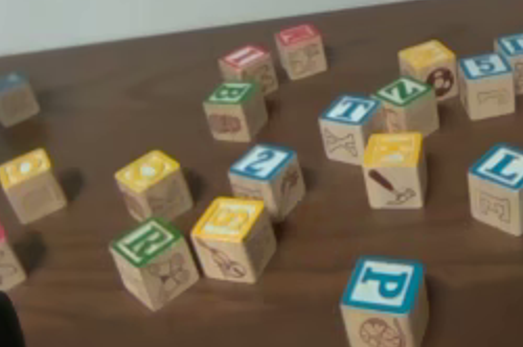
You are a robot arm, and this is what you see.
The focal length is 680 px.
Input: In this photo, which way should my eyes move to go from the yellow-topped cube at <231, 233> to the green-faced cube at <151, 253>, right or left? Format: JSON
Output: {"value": "left"}
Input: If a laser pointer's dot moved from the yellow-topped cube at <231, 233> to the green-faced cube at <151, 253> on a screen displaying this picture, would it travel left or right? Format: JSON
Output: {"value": "left"}
